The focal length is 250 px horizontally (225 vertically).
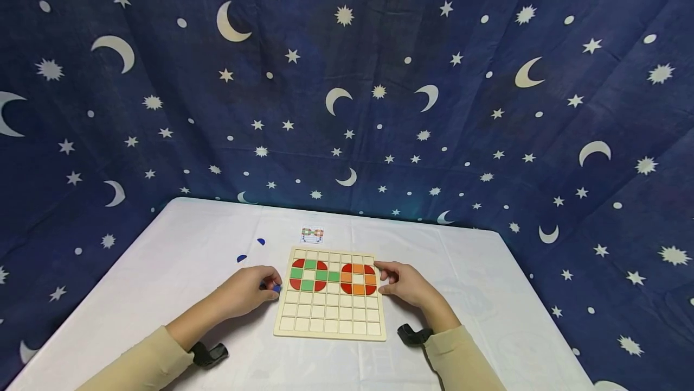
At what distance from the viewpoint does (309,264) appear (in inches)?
24.03

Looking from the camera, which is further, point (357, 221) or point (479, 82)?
point (357, 221)

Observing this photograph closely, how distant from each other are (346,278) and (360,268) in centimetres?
4.8

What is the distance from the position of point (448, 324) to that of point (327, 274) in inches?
10.74

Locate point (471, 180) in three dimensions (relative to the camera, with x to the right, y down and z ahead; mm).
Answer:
(371, -51, 741)

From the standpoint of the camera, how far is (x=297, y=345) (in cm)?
47.7

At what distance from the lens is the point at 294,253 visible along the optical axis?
626mm

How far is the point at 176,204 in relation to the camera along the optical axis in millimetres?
715

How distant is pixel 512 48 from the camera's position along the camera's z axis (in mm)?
528

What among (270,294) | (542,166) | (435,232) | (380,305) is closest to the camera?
(270,294)

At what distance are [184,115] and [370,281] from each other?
604 millimetres

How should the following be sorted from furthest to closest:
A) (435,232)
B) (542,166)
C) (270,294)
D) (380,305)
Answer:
1. (435,232)
2. (542,166)
3. (380,305)
4. (270,294)

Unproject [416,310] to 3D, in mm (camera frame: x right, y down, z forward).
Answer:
(160, 285, 567)

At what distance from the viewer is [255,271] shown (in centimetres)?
47.9

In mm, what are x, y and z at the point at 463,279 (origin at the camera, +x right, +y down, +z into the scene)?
(308, 241, 658)

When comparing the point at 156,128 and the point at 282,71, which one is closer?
the point at 282,71

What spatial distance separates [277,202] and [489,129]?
0.620 m

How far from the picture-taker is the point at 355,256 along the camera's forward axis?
65.4 cm

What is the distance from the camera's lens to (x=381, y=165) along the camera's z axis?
71.4cm

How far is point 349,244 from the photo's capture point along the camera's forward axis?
0.688m

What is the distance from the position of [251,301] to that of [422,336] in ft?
1.086

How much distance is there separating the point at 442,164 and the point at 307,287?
0.505 meters

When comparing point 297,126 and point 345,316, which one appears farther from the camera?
point 297,126
